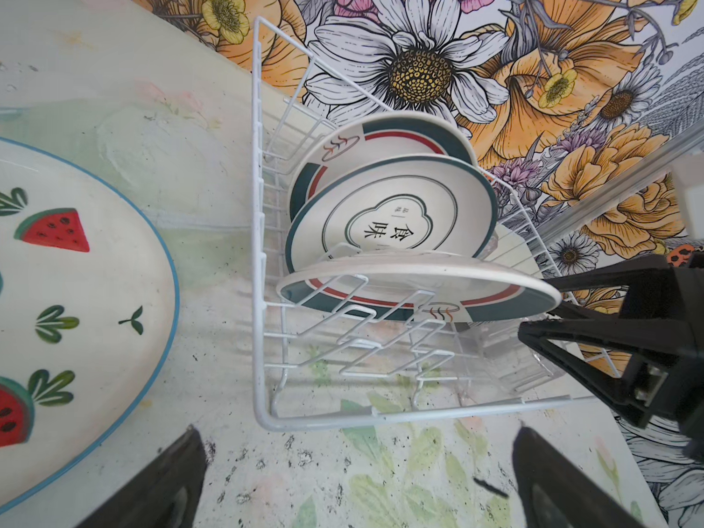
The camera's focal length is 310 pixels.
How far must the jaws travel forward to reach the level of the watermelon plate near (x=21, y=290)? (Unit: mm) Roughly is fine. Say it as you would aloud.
Ninety-five millimetres.
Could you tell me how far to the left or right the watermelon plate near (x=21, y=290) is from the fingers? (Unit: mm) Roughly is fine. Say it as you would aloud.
Left: one hundred eighty-nine millimetres.
